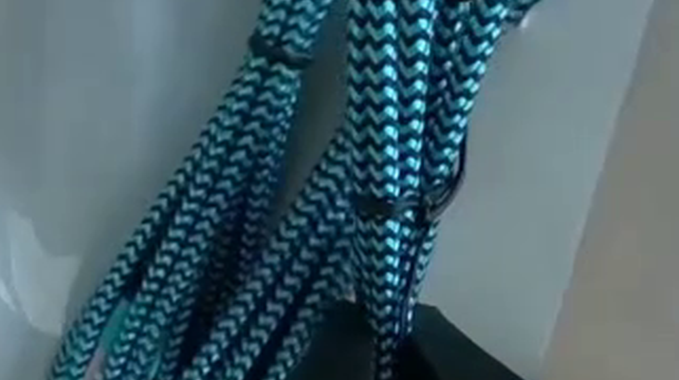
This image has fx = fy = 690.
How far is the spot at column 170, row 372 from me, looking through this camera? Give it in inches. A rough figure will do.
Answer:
~4 inches
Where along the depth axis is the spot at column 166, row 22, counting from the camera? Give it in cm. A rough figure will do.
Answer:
~10 centimeters
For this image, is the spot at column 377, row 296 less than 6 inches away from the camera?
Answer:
Yes
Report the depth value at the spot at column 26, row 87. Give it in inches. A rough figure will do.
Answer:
~4 inches
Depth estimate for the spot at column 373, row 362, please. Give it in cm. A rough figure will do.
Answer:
~9 centimeters
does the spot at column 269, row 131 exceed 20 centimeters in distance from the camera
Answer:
No
